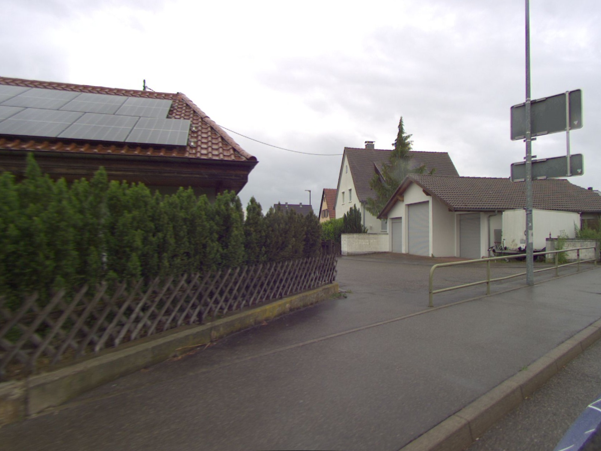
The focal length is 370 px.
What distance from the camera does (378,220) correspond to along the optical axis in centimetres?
3431

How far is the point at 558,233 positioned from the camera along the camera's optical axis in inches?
689

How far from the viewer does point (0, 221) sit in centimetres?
290

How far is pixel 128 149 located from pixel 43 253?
3.86 metres

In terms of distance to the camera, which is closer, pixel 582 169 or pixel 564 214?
pixel 582 169

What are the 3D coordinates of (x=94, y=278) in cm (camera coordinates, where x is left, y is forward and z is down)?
(203, 369, 50)

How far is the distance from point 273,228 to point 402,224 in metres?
22.0

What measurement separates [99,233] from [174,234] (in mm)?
929

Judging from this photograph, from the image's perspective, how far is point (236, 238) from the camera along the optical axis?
17.0 ft

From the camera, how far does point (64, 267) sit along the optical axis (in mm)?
3268

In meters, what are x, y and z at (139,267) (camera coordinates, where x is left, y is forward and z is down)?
(1.71, 3.98, 0.43)

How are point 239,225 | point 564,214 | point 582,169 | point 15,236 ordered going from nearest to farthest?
1. point 15,236
2. point 239,225
3. point 582,169
4. point 564,214

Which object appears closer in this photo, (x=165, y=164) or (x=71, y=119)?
(x=165, y=164)

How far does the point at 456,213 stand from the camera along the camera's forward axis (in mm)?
22339

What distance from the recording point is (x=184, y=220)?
479cm

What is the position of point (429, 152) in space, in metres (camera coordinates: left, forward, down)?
(-13.73, 39.67, -7.47)

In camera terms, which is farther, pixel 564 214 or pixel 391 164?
pixel 391 164

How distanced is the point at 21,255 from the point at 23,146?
3839 millimetres

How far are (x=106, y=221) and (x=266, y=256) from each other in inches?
108

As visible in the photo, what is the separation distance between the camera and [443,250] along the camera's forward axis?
873 inches

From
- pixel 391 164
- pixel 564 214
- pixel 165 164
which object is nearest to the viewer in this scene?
pixel 165 164

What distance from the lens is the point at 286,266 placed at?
6.08 meters

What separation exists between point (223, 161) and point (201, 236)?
211 cm
